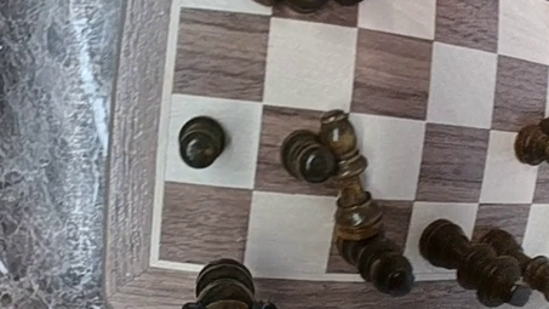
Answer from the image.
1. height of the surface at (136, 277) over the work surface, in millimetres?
25 mm
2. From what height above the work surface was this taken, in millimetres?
165 mm
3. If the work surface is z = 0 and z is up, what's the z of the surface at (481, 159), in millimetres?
26 mm
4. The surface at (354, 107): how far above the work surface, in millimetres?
26 mm
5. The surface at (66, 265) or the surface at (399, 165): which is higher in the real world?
The surface at (399, 165)
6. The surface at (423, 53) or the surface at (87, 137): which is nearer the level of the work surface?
The surface at (87, 137)
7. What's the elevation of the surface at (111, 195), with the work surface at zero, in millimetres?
25 mm
